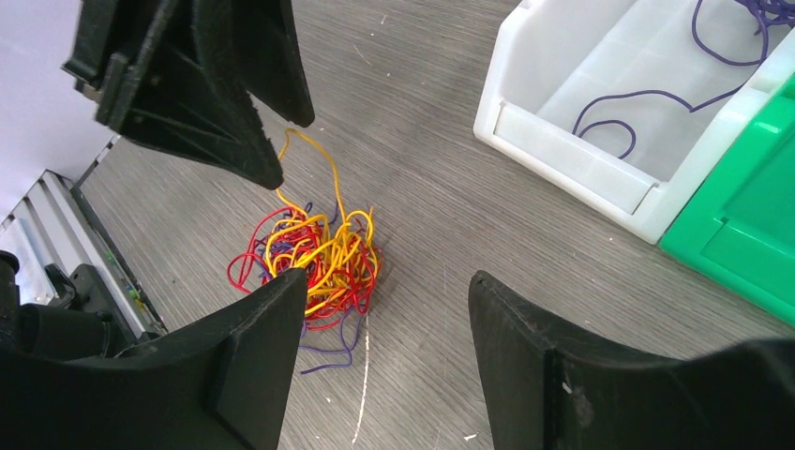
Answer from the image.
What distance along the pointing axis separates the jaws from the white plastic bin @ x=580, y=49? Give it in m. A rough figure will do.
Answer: 0.17 metres from the fingertips.
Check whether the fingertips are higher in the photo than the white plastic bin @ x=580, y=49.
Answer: No.
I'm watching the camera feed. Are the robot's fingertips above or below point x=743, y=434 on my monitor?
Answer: The robot's fingertips appear above point x=743, y=434 in the picture.
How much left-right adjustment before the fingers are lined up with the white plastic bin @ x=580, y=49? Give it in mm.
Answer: Roughly 126 millimetres to the right.
